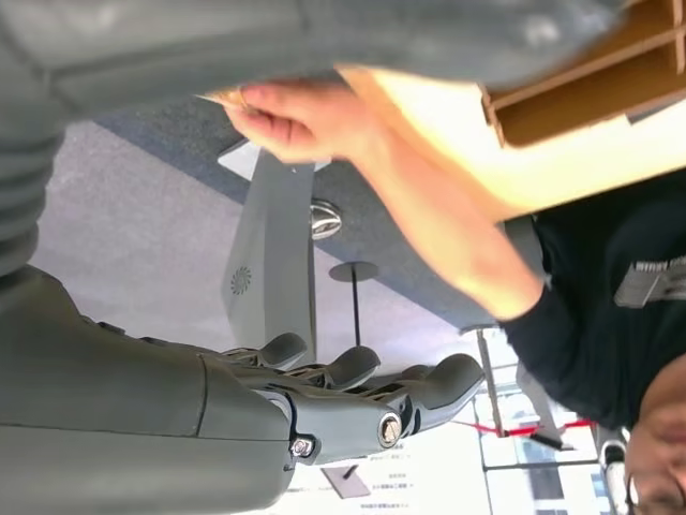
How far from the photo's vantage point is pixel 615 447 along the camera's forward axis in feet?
5.433

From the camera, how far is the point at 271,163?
169.2 centimetres

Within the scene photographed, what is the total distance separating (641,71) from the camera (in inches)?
10.19

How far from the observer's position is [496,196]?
599 millimetres

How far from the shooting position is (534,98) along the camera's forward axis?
287mm

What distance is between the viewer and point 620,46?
9.57 inches

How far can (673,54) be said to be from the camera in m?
0.244

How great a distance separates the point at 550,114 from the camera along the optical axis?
0.916 ft

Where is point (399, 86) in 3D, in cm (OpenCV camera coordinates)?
(5.1, -15.4, 41.6)

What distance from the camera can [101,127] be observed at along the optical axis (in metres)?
1.666
